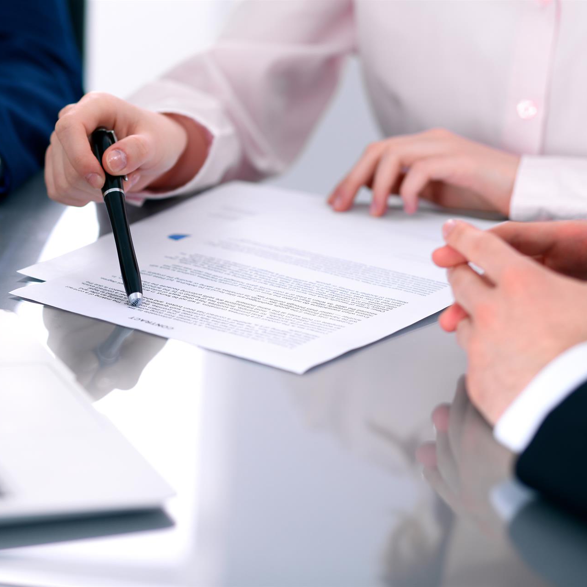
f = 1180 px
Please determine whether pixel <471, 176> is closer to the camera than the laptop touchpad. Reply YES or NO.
NO.
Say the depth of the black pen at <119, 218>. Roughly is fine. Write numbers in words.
Eighty centimetres.
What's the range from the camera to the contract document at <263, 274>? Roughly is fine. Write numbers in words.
Eighty-two centimetres.
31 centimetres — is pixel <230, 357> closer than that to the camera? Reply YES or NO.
NO.
